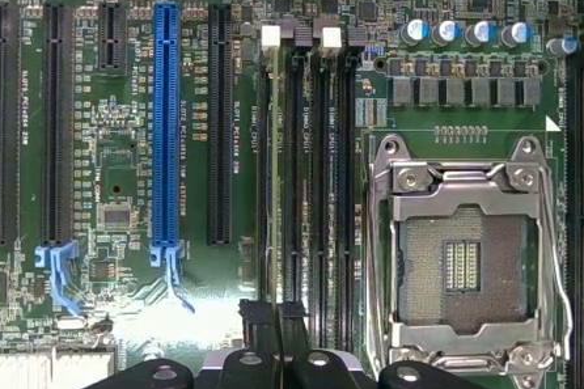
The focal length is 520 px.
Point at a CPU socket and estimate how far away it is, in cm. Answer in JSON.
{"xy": [464, 283], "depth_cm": 20.2}
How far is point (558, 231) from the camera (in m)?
0.204
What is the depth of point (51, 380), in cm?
18.9
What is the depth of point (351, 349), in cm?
19.9
